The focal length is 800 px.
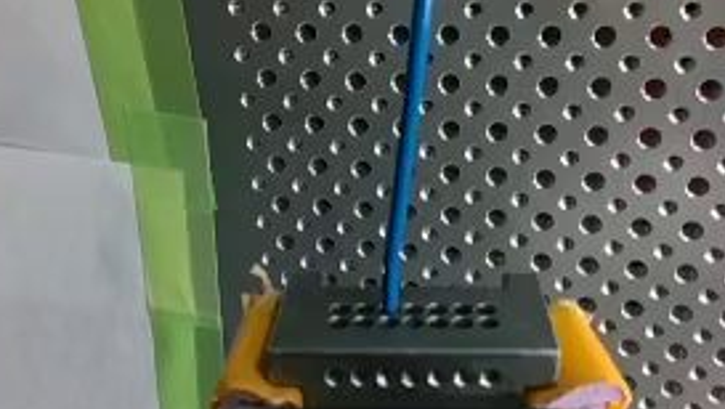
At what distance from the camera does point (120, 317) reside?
1.425 ft

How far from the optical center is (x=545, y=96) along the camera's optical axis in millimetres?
319

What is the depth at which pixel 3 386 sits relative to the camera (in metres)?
0.49

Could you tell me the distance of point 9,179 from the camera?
16.35 inches

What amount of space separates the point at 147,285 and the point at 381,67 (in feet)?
0.57

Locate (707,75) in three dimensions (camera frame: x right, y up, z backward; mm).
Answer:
(131, 49, -298)

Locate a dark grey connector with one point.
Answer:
(415, 335)

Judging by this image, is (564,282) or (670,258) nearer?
(670,258)

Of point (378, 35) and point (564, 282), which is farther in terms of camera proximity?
point (564, 282)

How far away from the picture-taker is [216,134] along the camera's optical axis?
36.7 cm

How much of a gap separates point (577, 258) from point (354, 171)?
0.10 metres

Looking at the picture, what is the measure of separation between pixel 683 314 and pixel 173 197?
0.790 feet

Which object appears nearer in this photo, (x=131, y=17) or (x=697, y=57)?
(x=697, y=57)

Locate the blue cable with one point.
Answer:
[415,86]

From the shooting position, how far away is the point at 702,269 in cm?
33.1

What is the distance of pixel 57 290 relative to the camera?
0.44 meters

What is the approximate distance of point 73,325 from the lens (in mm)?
450

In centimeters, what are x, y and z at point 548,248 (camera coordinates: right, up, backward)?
(8.1, -1.9, -34.6)

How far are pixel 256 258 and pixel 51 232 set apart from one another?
11.5 centimetres
